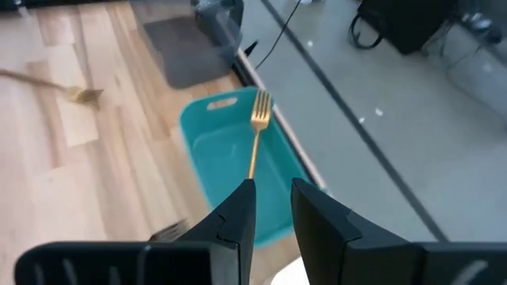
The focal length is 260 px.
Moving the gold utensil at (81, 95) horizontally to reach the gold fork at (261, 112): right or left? right
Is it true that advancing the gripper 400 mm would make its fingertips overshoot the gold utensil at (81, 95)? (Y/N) Y
